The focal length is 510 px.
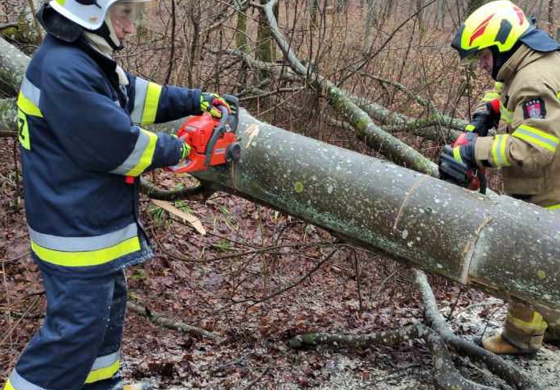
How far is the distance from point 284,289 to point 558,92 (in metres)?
1.96

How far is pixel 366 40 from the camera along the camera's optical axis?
18.9 feet

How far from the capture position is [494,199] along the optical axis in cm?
189

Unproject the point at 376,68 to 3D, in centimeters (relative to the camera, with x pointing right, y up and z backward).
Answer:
(110, 144, -582)

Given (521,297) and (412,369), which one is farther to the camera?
(412,369)

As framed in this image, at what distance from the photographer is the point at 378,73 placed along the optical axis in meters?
5.77

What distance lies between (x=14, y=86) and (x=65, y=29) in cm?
109

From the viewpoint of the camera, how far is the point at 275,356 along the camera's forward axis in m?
3.03

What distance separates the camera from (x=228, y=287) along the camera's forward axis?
3.98m

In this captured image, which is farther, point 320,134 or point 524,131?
point 320,134

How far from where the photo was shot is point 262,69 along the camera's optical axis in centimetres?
518

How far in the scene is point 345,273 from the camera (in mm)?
4463

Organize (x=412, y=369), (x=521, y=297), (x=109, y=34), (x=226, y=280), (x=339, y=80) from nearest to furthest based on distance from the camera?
(x=521, y=297), (x=109, y=34), (x=412, y=369), (x=226, y=280), (x=339, y=80)

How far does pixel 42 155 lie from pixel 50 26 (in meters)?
0.52

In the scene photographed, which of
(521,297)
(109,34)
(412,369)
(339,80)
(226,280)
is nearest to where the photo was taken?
(521,297)

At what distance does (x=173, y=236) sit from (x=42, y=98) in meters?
2.72

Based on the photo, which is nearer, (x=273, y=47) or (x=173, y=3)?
(x=173, y=3)

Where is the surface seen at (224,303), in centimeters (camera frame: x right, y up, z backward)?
(-41, -82, -388)

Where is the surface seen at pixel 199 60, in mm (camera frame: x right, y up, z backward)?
(-678, 1139, -4415)

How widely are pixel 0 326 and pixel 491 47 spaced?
3303mm

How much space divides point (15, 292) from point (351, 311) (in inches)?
92.5

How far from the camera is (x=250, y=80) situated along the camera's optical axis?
17.7 feet

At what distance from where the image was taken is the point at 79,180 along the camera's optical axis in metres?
2.17
